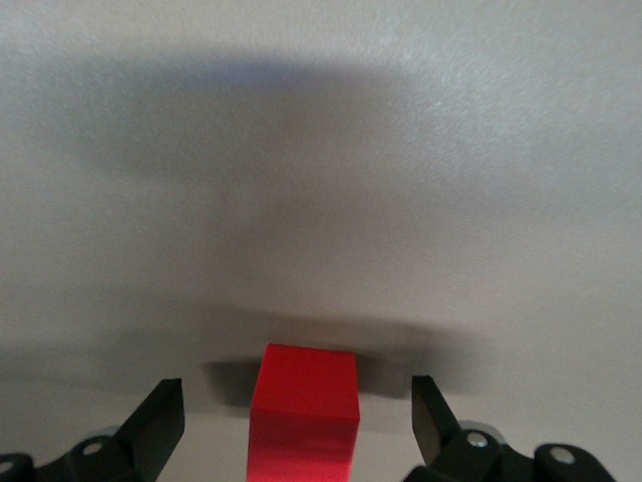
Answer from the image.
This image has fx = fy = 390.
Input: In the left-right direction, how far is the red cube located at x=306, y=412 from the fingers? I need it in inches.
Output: 0.2in to the right
